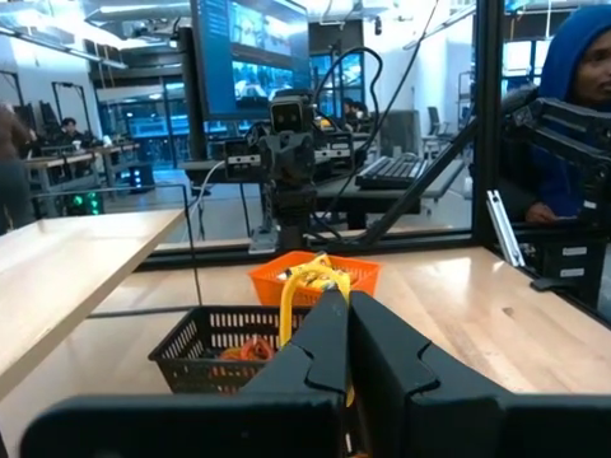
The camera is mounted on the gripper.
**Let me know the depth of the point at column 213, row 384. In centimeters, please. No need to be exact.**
39 cm

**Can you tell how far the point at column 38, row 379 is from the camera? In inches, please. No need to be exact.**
18 in

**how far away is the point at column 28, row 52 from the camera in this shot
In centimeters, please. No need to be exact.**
395 cm

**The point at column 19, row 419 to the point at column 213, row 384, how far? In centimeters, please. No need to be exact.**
19 cm

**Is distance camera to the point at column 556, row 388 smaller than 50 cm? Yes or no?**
yes

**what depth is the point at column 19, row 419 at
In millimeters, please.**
390 mm

